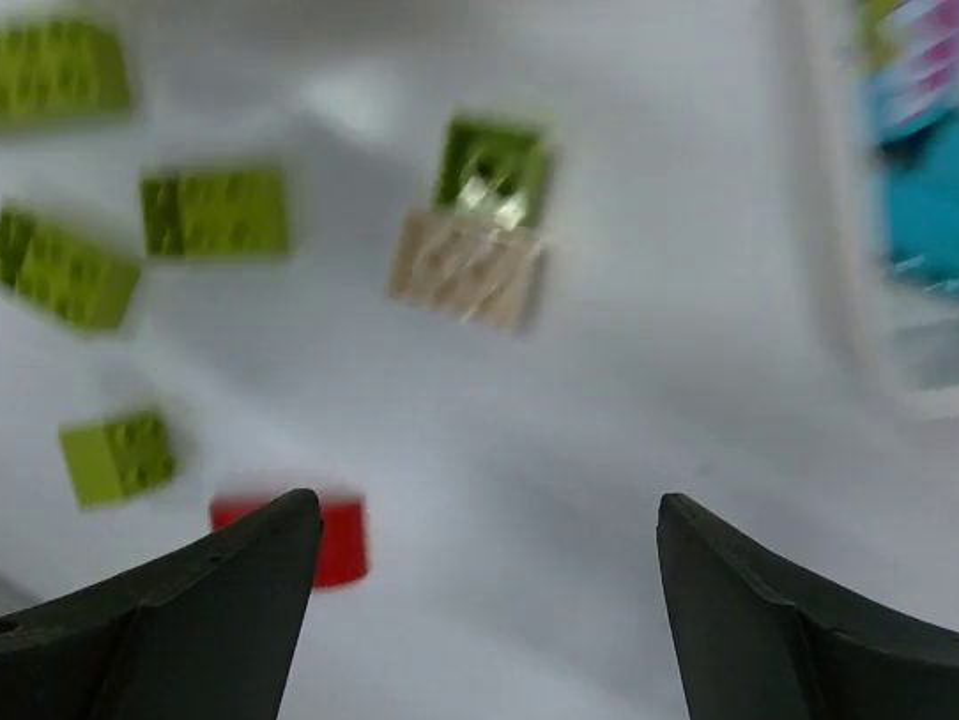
Distance from the jaw tips to the green lego near (494, 168) along the approach axis? Use centimetres. Return JSON. Answer: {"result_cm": 12.4}
